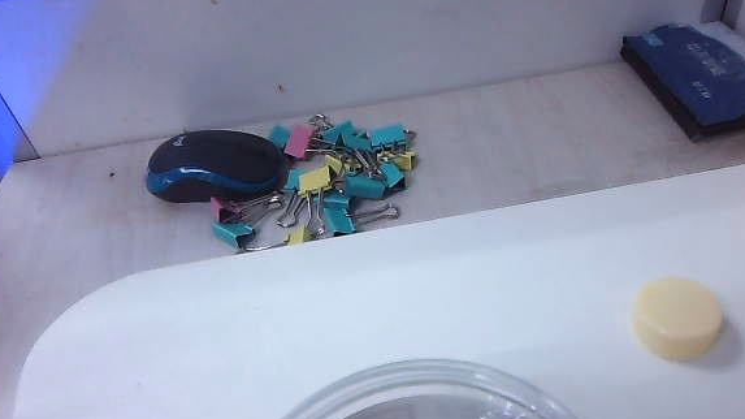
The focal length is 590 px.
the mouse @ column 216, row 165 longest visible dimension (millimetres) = 99
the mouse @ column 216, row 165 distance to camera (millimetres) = 410
